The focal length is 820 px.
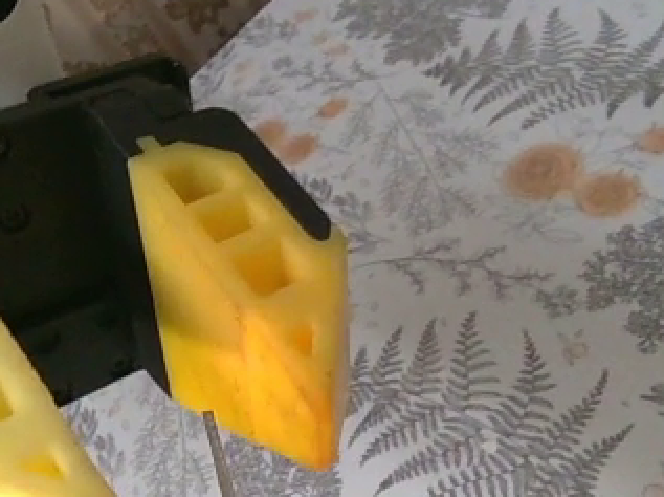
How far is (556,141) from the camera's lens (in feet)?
1.498

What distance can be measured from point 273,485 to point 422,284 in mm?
129

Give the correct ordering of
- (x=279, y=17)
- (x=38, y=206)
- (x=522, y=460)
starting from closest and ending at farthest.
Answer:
(x=38, y=206)
(x=522, y=460)
(x=279, y=17)

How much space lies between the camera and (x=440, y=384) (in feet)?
1.264

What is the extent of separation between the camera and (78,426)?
47.7cm

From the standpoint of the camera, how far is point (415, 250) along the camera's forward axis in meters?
0.449

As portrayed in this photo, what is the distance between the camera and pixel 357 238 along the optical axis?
47.6 cm

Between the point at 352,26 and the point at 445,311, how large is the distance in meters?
0.298

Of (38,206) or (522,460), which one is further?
(522,460)

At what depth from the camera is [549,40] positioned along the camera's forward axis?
514 mm

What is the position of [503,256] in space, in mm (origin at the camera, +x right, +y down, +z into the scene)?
(85, 5, 420)

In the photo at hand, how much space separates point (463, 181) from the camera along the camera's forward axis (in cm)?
46.7

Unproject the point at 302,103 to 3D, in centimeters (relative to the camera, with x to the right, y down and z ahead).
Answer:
(-2.2, -10.2, 59.3)

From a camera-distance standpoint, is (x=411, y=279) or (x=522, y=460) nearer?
(x=522, y=460)

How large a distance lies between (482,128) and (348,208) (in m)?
0.089

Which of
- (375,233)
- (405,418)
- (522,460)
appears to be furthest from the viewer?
(375,233)

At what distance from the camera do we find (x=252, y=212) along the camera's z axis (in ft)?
0.477

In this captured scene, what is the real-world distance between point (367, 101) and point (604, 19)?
0.151m

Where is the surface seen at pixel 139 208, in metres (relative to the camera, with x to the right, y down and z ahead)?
(-0.036, -0.007, 0.151)

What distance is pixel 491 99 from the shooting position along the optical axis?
50.4 centimetres

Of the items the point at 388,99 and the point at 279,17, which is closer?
the point at 388,99
